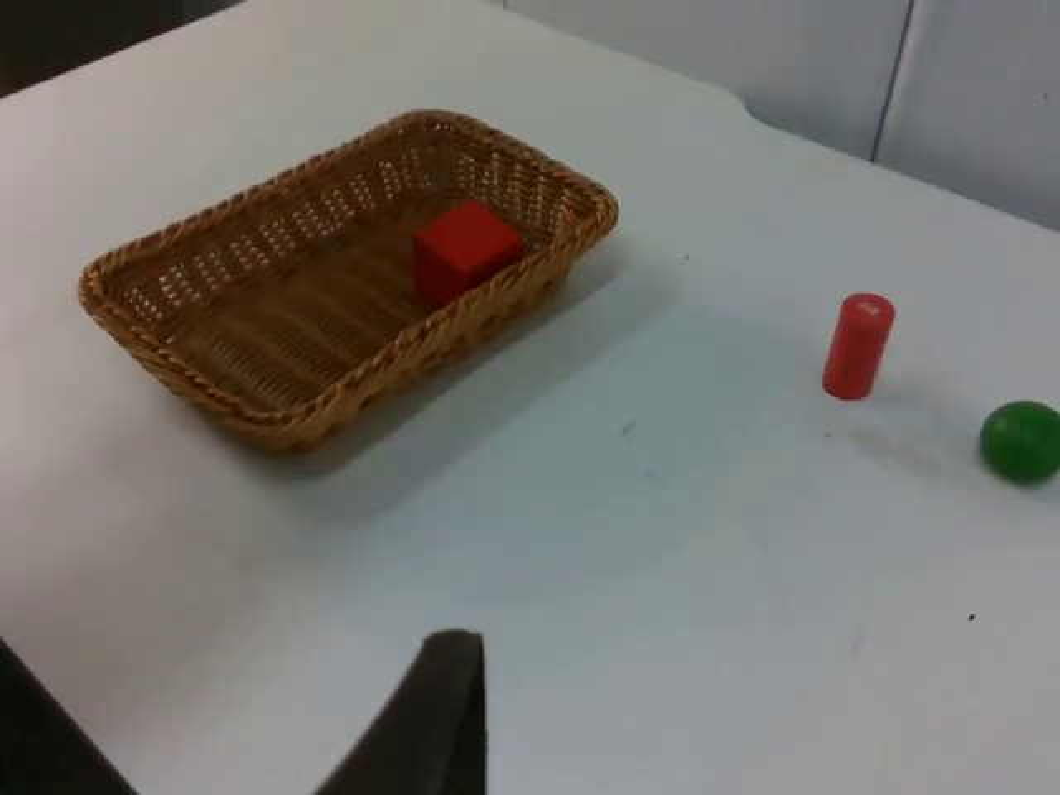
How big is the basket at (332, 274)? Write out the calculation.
Actual size ≈ 29.9 cm
Edges: (154, 375), (584, 175)
Apparent size = sqrt((584 - 154)^2 + (375 - 175)^2) = 474 px
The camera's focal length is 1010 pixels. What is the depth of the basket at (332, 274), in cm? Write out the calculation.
Distance from the camera = focal length * actual size / apparent size = 1010 * 29.9 / 474 = 63.7 cm
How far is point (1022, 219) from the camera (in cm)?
77.0
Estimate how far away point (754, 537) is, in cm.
52.8
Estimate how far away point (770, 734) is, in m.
0.449
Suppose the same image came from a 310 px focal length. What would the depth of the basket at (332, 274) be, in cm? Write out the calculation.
Distance from the camera = focal length * actual size / apparent size = 310 * 29.9 / 474 = 19.6 cm
